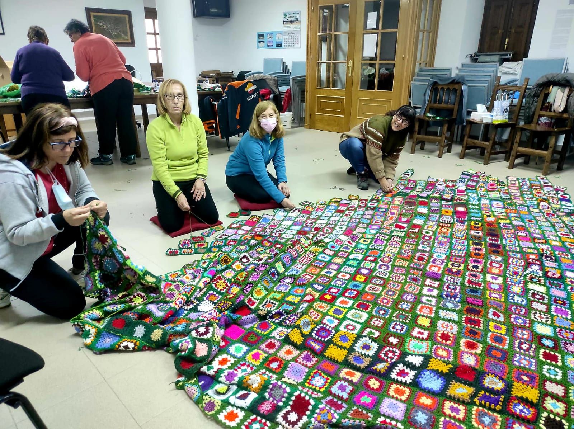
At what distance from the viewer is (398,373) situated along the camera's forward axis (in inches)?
56.1

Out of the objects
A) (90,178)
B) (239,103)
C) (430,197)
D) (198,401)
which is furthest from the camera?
(239,103)

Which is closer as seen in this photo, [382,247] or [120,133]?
[382,247]

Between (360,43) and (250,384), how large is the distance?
5618mm

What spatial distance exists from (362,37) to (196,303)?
526 centimetres

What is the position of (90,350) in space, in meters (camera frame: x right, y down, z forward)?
(-0.79, 0.55, 1.62)

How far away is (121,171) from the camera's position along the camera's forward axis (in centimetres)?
422

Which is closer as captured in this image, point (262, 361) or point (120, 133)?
point (262, 361)

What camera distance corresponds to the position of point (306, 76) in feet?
21.6

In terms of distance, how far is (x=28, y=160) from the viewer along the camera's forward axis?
1663mm

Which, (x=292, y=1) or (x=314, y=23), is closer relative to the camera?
(x=314, y=23)

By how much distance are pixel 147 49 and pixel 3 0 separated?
7.75ft

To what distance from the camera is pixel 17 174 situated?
5.15ft

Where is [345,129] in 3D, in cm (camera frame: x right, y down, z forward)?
(93, -135, 637)

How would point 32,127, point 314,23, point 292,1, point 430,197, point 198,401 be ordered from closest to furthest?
point 198,401, point 32,127, point 430,197, point 314,23, point 292,1

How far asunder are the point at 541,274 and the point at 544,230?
68 centimetres

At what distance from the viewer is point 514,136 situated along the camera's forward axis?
4.50 metres

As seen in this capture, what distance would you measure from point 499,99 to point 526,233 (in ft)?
8.73

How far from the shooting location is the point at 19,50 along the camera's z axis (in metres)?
3.72

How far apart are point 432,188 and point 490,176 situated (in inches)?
33.7

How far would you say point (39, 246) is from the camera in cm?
168

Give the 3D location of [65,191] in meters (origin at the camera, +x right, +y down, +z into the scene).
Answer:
(-1.03, -0.11, 1.88)

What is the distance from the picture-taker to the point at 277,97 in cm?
572
